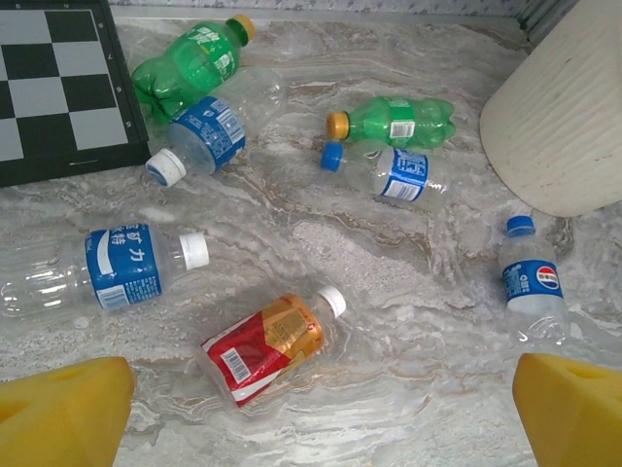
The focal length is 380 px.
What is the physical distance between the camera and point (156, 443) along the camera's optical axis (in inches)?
11.92

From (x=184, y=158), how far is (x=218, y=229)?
7.6 cm

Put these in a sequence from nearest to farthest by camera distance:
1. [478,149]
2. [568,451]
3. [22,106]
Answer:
[568,451]
[22,106]
[478,149]

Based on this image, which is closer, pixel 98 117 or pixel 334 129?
pixel 98 117

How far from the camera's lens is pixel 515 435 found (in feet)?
1.30

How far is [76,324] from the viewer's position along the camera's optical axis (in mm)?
315

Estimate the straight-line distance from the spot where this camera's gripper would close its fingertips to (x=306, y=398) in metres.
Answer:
0.28

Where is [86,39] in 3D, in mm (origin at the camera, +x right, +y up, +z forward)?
(-224, 190, 368)

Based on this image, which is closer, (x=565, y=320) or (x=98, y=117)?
(x=98, y=117)

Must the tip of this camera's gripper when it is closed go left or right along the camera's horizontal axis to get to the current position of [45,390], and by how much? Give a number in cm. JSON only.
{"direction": "left", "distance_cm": 5.3}

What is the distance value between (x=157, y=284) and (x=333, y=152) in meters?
0.22

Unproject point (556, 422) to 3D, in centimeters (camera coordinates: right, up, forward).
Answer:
(5.0, -3.9, 7.8)

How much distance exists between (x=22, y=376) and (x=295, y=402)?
8.67 inches

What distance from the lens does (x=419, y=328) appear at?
41.0 cm

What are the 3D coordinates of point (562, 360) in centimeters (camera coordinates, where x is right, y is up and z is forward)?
(5.4, -2.8, 8.3)

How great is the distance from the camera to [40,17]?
0.36 meters

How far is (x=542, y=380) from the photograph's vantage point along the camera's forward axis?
0.08 metres

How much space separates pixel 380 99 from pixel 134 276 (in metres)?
0.32

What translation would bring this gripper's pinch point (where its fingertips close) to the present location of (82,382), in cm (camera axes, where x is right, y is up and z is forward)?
(-4.8, 0.5, -1.7)

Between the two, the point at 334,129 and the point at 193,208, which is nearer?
the point at 193,208

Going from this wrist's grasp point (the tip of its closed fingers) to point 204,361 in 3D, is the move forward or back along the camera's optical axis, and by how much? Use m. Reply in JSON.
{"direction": "forward", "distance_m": 0.208}

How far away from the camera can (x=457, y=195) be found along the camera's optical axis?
495mm

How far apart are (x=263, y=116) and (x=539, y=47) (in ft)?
1.17

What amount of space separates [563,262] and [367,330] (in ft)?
1.02

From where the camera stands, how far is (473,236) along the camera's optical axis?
47.8cm

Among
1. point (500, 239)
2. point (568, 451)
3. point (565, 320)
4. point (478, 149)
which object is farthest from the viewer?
point (478, 149)

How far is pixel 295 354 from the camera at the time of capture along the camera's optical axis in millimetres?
309
